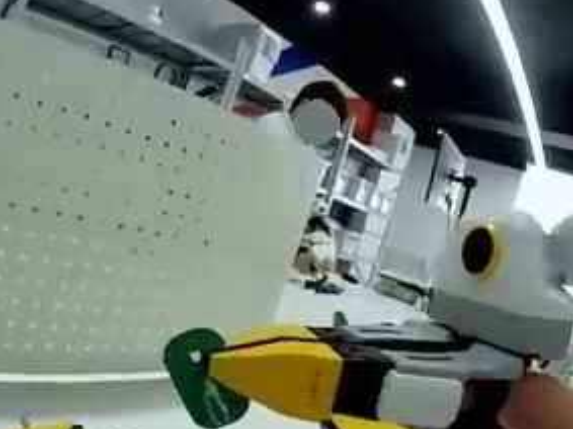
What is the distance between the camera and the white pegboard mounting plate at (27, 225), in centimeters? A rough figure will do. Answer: 37 cm.
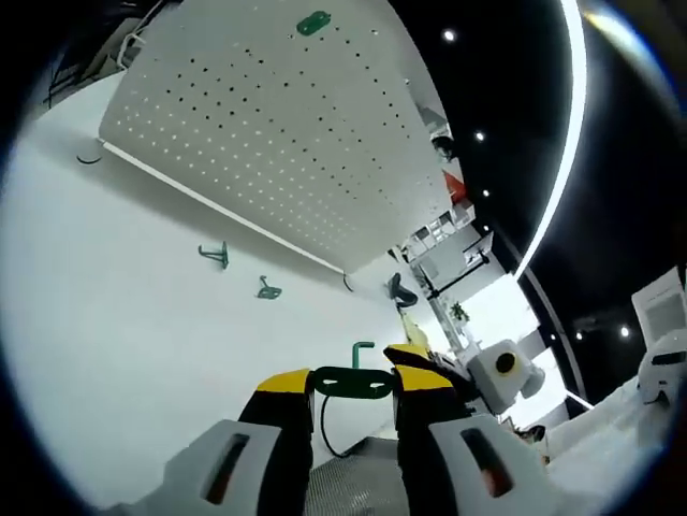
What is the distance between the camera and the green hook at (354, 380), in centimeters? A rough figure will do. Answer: 11 cm.
